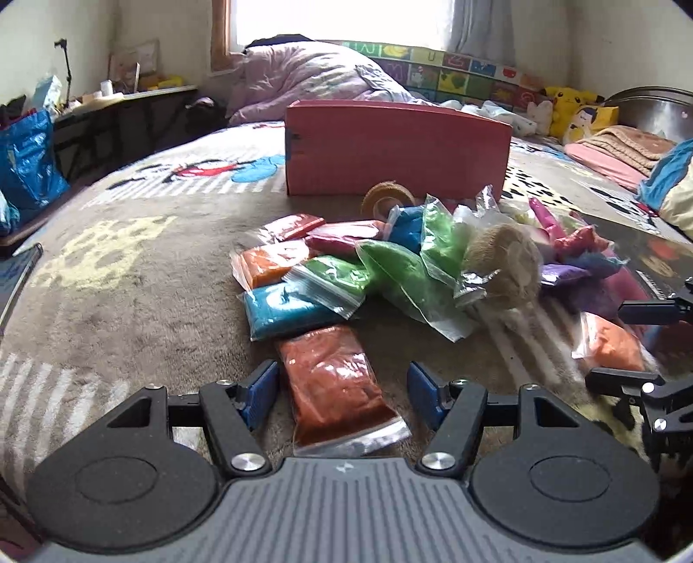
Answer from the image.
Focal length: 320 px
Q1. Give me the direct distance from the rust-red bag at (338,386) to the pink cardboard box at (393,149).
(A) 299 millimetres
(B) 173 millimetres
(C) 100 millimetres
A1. A

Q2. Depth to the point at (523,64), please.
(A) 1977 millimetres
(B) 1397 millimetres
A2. B

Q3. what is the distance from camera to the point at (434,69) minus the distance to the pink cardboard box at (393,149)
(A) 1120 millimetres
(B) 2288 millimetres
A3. A

